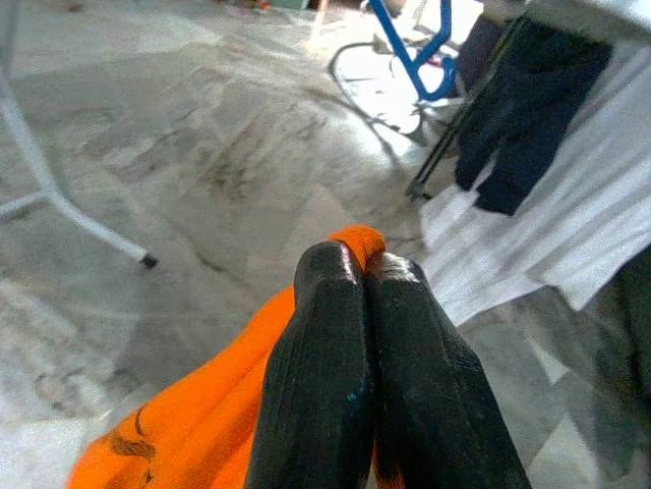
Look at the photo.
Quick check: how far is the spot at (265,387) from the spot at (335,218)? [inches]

47.2 inches

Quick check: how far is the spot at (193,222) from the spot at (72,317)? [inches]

13.8 inches

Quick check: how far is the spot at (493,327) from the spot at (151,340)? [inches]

36.0 inches

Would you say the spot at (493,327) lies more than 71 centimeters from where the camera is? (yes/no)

yes

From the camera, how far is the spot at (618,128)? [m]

0.712 meters

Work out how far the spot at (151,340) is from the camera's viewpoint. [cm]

82.1 centimeters

